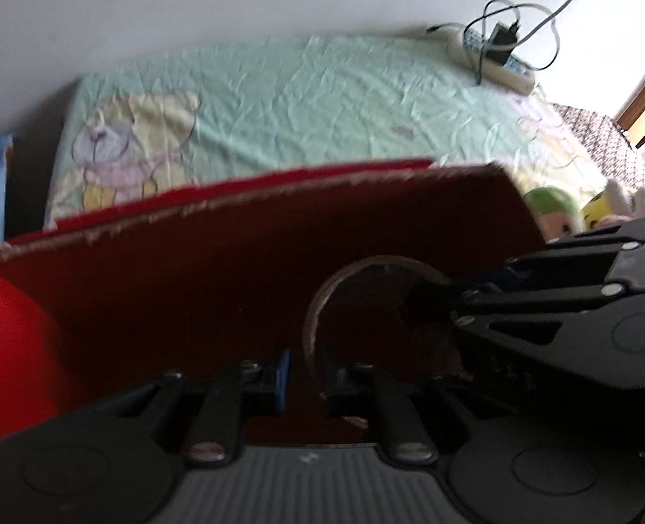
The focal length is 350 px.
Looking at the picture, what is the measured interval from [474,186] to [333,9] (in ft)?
1.36

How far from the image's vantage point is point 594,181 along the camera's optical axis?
43.3 cm

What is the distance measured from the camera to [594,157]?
28.37 inches

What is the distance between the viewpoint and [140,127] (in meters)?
0.32

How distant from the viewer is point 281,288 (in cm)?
23.3

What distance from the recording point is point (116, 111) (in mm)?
325

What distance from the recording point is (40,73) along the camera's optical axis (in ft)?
1.03

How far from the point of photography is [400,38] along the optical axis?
49.4 cm

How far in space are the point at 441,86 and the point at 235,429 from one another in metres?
0.51

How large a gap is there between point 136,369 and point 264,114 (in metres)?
0.28

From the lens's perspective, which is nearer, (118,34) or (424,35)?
(118,34)

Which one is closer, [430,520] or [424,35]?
[430,520]

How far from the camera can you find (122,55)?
365mm

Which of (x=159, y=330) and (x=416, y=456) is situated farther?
(x=159, y=330)

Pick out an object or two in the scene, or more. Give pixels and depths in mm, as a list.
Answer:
- open red cardboard box (253, 252): 181 mm

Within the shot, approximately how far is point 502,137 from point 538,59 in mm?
460

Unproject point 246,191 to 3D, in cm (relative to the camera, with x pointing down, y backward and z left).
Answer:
(-2.9, -14.2, 3.1)

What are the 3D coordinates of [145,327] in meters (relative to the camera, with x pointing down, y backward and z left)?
(0.044, -0.211, 0.119)
